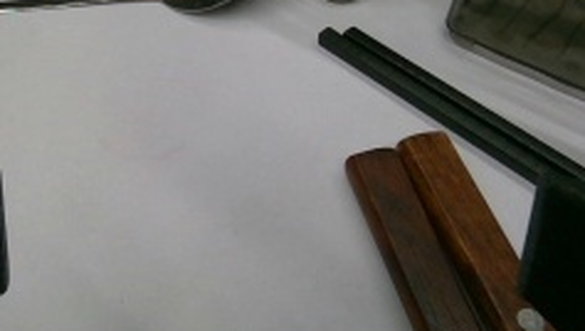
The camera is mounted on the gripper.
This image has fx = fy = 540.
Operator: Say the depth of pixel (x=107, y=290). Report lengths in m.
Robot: 0.144 meters from the camera.
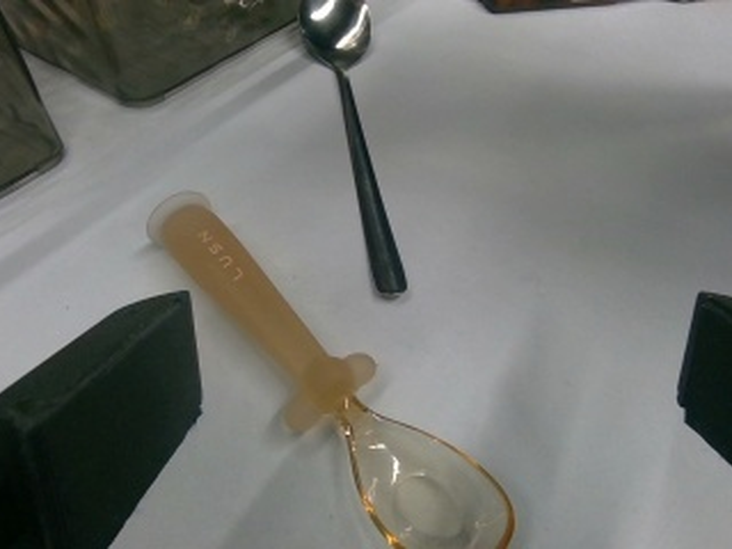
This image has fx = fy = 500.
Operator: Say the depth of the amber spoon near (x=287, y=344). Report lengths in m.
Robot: 0.134 meters from the camera.
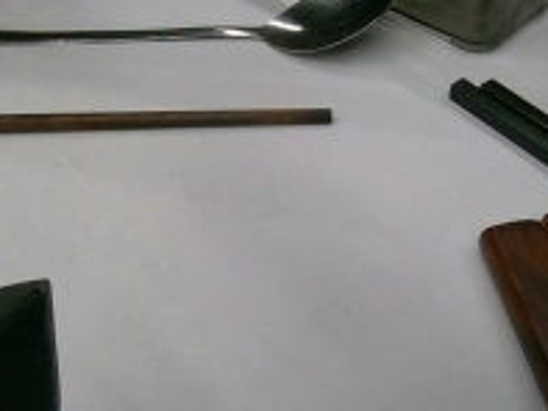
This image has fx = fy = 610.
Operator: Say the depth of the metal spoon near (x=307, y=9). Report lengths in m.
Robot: 0.217 meters from the camera.
